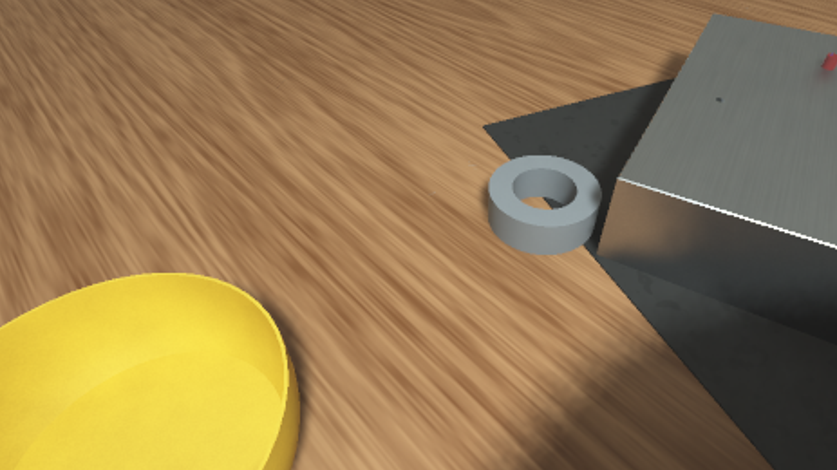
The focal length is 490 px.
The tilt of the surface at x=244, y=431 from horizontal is 0°.
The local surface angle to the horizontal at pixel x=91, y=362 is 66°.
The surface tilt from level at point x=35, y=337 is 87°.
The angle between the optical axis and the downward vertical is 46°.
